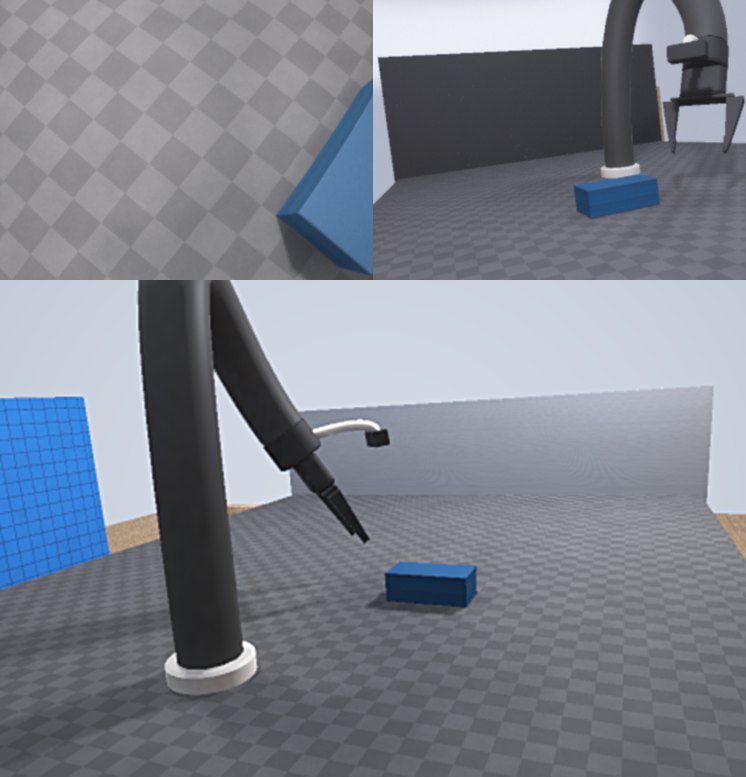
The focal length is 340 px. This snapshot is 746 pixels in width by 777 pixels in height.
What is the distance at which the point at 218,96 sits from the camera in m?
0.211

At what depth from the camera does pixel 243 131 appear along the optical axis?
206mm

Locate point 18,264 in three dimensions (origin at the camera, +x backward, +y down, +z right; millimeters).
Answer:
(-182, 75, -106)

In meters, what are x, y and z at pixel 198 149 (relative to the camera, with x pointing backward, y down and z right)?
(-0.202, 0.006, 0.007)

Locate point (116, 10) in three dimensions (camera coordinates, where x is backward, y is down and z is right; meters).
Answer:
(-0.225, -0.092, -0.049)

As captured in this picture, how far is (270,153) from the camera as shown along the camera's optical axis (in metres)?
0.203

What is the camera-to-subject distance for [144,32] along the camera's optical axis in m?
0.221

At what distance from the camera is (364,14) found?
0.763 ft

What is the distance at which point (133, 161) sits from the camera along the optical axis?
200mm

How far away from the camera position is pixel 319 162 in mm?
186

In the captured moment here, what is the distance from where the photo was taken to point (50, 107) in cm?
20.7

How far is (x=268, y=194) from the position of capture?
0.646 ft
